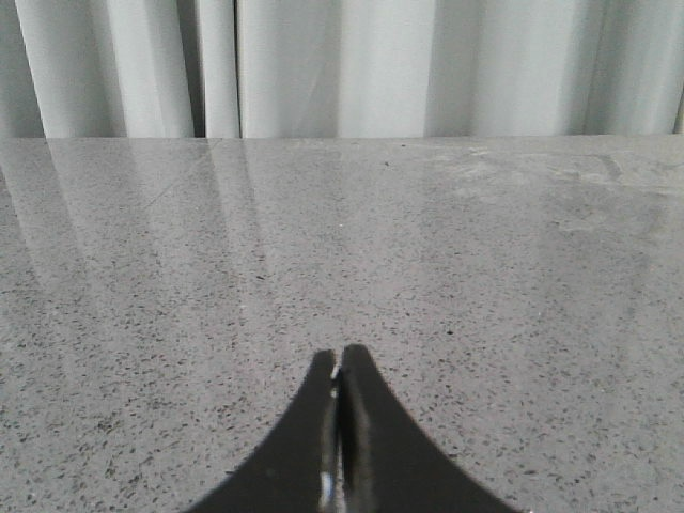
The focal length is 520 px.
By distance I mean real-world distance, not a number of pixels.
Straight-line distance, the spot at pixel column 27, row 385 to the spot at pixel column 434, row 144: 48.9 centimeters.
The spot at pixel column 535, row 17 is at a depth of 59.4 centimeters.
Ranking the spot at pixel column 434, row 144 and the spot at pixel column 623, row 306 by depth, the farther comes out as the spot at pixel column 434, row 144.
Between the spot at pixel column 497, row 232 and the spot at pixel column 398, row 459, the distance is 33.9 centimeters.
